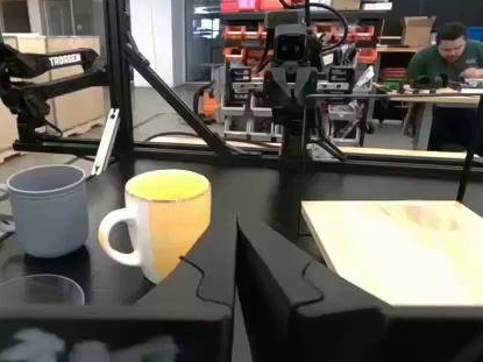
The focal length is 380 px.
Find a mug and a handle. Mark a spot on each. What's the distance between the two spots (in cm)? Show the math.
Mug: pixel (164, 214), depth: about 34.5 cm
Handle: pixel (122, 214), depth: about 36.1 cm
Offset in the image plane: about 4.2 cm
Depth offset = 36.1 - 34.5 = 1.6 cm
Straight-line distance = sqrt(offset in the image plane^2 + depth offset^2) = sqrt(4.2^2 + 1.6^2) = 4.5 cm
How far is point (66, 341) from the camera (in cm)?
3.5
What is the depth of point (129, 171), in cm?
72.6
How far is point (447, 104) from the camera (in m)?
2.112
